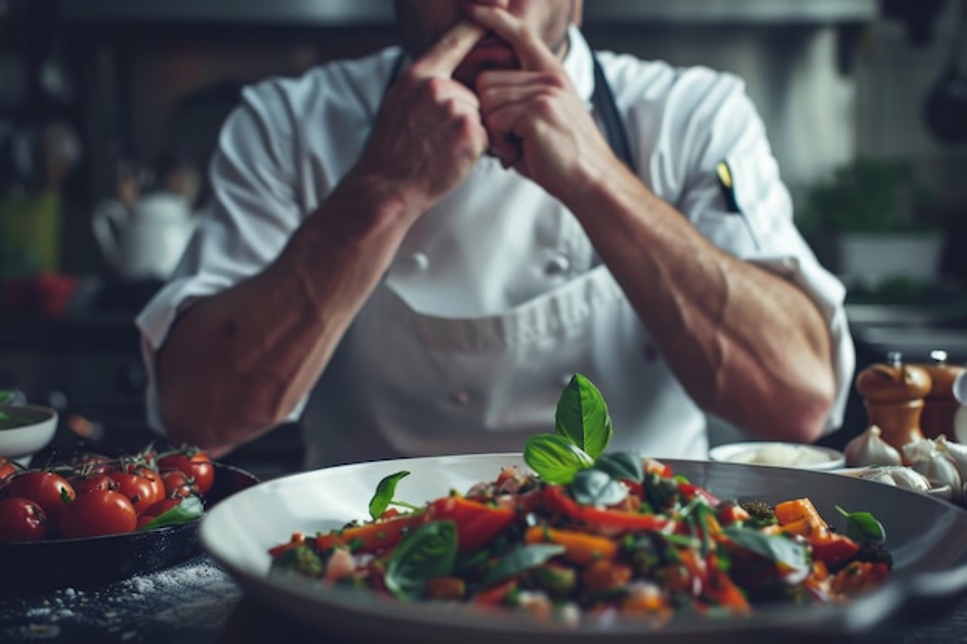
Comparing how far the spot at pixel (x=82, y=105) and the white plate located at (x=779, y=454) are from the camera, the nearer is the white plate located at (x=779, y=454).
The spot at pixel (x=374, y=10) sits 3.3 metres from the camera.
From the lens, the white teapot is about 3.2 metres away.
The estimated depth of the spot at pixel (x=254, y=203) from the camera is 2.1 metres.
